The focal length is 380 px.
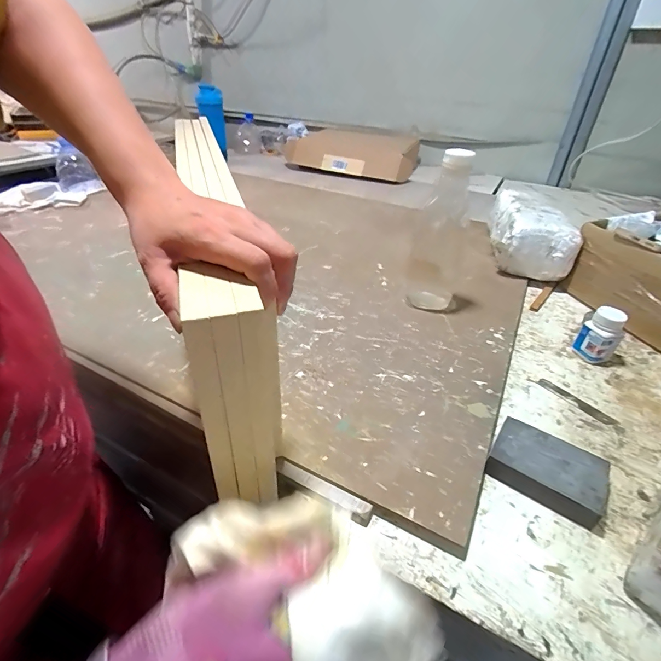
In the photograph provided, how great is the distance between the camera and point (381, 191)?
4.016ft

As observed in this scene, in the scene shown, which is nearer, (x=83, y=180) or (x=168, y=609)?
(x=168, y=609)

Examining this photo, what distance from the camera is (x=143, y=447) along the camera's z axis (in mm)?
514

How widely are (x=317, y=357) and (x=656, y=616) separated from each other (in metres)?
0.385

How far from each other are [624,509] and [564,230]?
0.483m

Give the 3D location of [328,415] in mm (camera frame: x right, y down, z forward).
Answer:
(-3, 93, 421)

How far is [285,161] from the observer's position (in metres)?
1.422

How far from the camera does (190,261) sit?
0.843 feet

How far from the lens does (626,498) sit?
37.0cm

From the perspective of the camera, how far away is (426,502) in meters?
0.339

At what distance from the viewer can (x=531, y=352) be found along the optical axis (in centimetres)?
56.4

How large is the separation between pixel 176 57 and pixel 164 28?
0.411 feet

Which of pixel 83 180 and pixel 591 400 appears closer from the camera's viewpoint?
pixel 591 400

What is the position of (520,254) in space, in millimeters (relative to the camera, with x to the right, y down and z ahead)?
(347, -139, 697)

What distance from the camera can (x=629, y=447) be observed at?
1.395 ft

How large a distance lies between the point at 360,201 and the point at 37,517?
1116mm

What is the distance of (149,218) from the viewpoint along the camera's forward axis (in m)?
0.257

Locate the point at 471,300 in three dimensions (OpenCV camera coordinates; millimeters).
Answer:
(241, -52, 650)

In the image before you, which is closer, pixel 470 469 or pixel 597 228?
pixel 470 469

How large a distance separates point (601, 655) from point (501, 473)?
0.138 m

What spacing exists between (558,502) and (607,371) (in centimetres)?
27.7

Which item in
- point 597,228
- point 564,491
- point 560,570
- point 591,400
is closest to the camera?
point 560,570

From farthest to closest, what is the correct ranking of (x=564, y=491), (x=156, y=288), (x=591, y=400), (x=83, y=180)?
(x=83, y=180) > (x=591, y=400) > (x=564, y=491) > (x=156, y=288)
